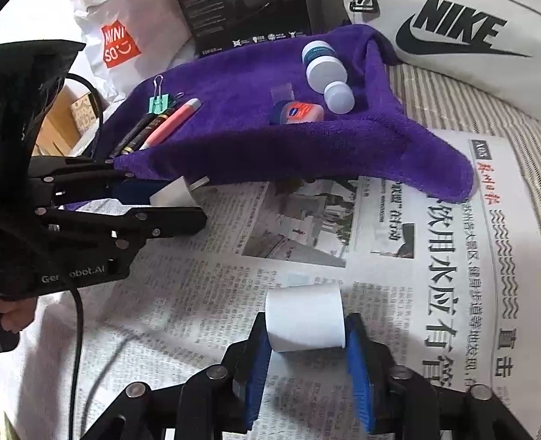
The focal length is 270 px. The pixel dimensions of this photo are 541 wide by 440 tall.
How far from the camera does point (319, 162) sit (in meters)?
0.166

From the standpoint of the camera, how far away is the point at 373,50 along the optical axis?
0.716ft

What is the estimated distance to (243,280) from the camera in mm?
147

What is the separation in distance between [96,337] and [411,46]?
388 mm

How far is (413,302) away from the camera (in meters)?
0.112

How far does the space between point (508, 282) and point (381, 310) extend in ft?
0.241

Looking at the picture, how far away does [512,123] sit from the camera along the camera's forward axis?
167 mm

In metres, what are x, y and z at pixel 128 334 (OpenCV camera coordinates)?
(-0.092, 0.068, 0.144)

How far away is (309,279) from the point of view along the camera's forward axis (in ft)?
0.449

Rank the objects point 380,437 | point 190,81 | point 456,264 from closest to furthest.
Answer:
point 380,437 → point 456,264 → point 190,81

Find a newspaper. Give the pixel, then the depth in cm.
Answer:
(449, 269), 11.5 cm

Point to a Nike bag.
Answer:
(502,26)

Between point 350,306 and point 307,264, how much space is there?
1.29 inches

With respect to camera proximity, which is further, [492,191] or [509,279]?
[492,191]

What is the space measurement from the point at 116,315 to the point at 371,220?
0.176 m

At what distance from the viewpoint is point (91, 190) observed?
16.1 cm

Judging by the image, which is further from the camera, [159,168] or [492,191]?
[159,168]

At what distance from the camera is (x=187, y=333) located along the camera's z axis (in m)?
0.136

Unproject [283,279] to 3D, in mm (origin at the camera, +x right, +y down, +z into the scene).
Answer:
(7, 31, 141)
